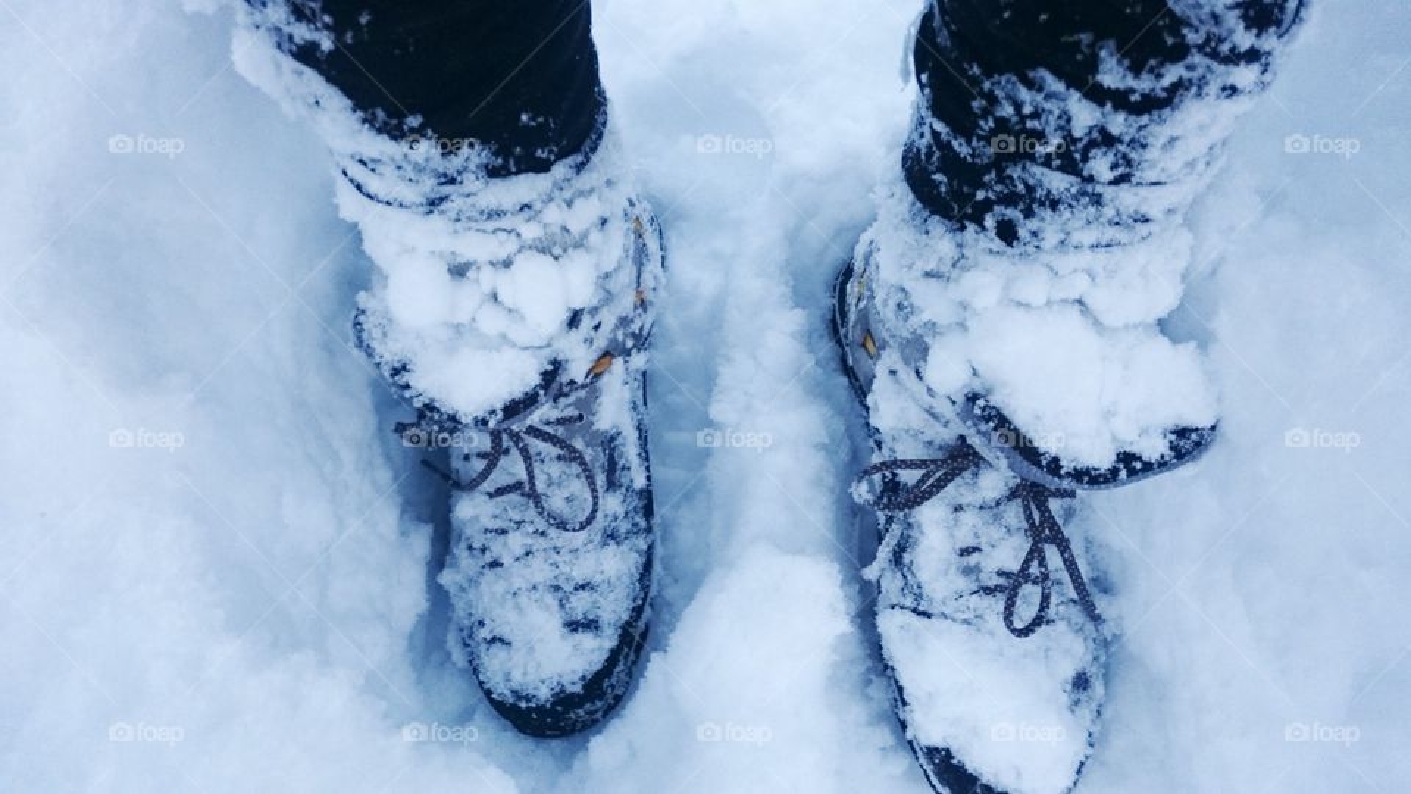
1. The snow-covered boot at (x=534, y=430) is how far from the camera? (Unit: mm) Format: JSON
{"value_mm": 562}
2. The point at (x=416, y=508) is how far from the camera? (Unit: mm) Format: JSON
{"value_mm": 629}
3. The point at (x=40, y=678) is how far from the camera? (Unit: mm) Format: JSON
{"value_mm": 496}
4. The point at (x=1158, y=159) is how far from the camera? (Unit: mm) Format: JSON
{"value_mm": 405}
